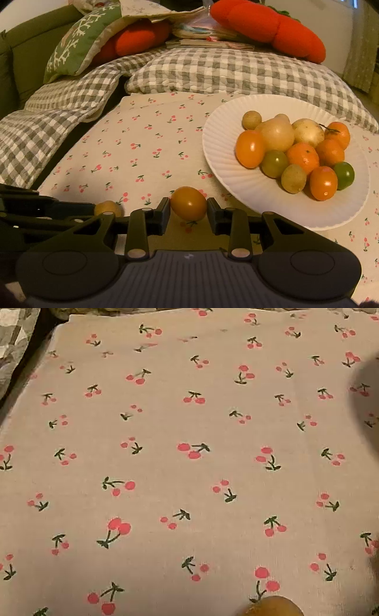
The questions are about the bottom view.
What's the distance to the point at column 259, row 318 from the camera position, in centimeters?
Estimated at 33.9 centimeters.
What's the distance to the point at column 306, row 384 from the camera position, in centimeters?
Estimated at 28.3 centimeters.
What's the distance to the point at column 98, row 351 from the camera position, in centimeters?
Estimated at 31.0 centimeters.
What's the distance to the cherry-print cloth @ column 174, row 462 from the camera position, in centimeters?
Estimated at 23.6 centimeters.
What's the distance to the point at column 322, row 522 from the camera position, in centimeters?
Estimated at 20.6 centimeters.
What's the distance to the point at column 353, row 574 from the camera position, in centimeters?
Estimated at 18.5 centimeters.
